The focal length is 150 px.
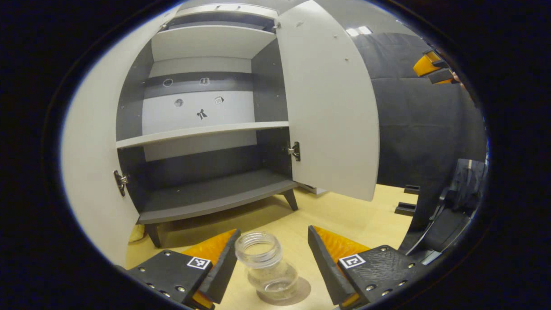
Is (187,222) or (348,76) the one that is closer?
(348,76)

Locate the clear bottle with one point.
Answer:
(268, 267)

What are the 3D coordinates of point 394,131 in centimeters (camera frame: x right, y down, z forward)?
(74.6, -17.3, 65.7)

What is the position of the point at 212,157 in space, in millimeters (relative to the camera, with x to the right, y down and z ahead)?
(-269, 11, 571)

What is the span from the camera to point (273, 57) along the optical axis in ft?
1.46

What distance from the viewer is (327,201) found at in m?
0.53

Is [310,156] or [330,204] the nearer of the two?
[310,156]

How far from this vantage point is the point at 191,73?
1.536ft

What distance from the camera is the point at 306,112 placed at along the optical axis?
14.64 inches

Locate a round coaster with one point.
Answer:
(296, 295)

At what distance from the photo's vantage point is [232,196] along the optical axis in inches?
15.12

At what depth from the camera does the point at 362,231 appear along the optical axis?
1.011ft

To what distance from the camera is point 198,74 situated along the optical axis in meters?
0.49

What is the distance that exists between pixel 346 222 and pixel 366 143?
299 millimetres

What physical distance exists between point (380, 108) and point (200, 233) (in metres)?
1.19

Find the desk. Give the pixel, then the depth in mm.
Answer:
(346, 214), 416 mm

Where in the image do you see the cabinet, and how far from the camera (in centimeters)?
(211,191), 41.5 centimeters

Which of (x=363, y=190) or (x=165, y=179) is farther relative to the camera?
(x=165, y=179)

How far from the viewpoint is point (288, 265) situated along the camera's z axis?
0.24m

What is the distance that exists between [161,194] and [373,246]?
0.70 meters

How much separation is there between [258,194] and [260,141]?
0.32 metres
